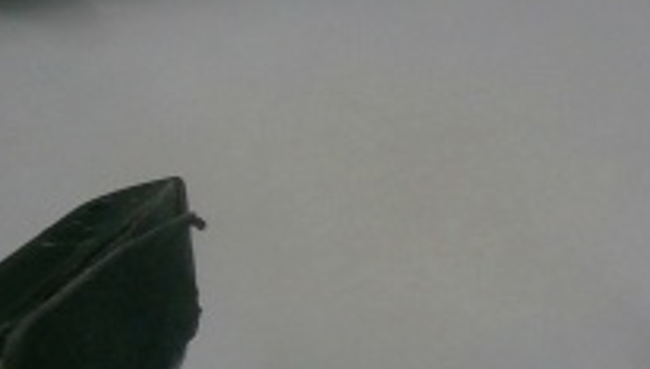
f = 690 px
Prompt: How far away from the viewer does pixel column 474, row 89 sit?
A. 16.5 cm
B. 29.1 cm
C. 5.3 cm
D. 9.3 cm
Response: B.

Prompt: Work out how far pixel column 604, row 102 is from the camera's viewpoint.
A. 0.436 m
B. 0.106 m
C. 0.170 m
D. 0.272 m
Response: D.

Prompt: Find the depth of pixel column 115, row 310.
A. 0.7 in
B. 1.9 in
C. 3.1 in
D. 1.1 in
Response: C.

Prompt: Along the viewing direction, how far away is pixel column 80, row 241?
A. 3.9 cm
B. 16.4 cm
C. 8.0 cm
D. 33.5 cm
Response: C.

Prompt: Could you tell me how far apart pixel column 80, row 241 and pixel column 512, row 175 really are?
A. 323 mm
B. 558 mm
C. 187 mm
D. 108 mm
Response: C.

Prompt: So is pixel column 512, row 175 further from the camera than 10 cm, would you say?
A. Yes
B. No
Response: A.

